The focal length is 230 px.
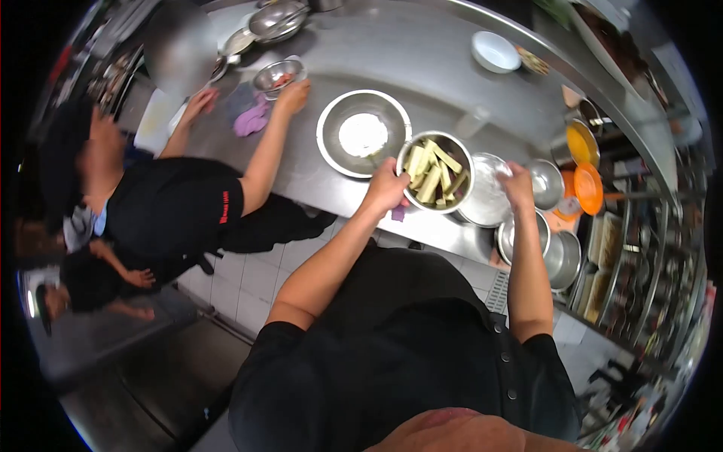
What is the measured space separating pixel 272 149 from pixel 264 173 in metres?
0.068

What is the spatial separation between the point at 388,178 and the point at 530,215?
0.301 meters

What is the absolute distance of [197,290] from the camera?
170.2 centimetres

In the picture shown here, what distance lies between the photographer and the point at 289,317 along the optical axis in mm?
331

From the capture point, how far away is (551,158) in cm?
62.7

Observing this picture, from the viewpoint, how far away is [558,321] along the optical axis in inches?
65.15

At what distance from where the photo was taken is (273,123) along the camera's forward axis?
0.510 m

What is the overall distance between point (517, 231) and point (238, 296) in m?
2.007

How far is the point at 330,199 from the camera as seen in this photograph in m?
0.684

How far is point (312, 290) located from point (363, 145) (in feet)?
1.438

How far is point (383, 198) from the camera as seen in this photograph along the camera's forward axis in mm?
401

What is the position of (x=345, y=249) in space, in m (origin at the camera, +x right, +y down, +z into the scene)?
(-0.043, 0.036, 0.392)

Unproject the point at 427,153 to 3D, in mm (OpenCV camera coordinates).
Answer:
(118, -157, 457)

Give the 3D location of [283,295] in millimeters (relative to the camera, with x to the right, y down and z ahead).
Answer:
(-160, 123, 390)

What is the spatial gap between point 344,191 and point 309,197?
11.0 cm

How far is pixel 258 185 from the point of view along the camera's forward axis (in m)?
0.475

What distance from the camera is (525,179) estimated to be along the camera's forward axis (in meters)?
0.410

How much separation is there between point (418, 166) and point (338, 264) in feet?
0.848
